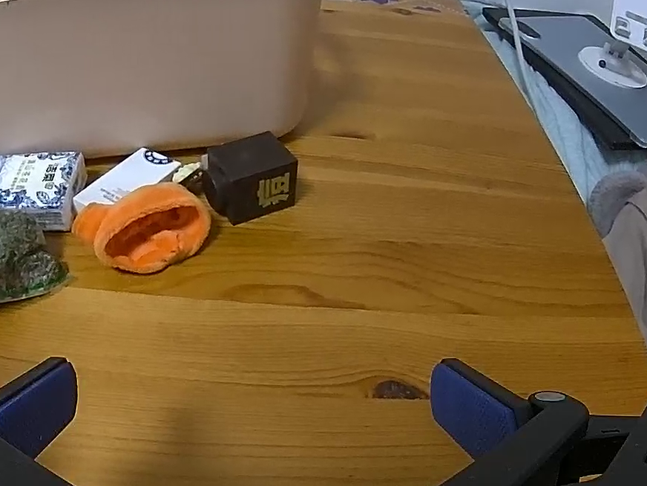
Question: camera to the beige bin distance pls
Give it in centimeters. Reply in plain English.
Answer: Its depth is about 27.2cm.

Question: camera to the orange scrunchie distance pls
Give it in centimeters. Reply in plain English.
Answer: Its depth is about 27.8cm.

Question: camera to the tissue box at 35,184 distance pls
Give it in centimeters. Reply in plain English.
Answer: Its depth is about 28.6cm.

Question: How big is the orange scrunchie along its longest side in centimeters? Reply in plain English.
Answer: I'd put the orange scrunchie at 6.1cm.

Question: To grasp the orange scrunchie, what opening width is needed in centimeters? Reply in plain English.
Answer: About 4.1cm across.

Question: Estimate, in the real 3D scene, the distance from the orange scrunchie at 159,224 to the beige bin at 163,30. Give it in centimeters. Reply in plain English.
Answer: approx 10.1cm

